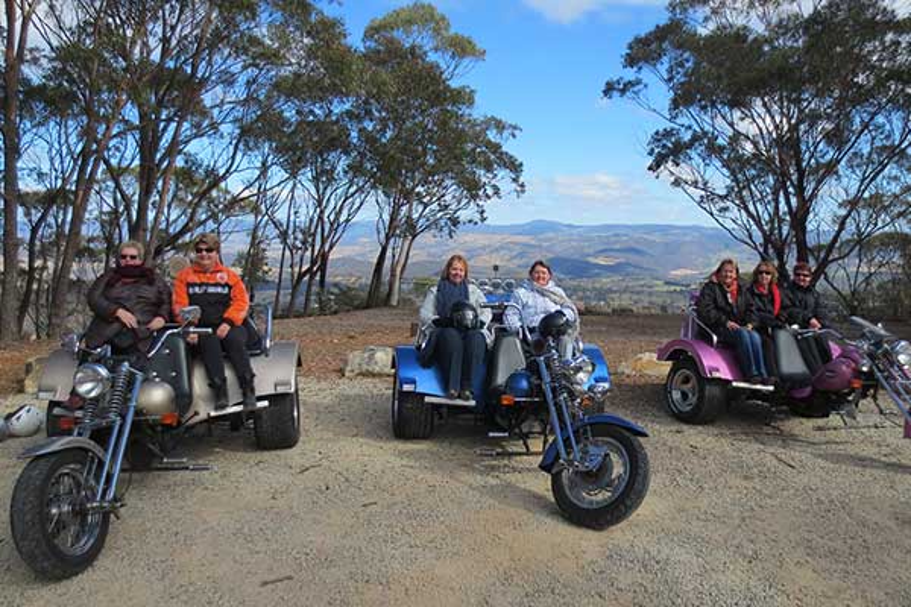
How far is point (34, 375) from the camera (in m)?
7.52
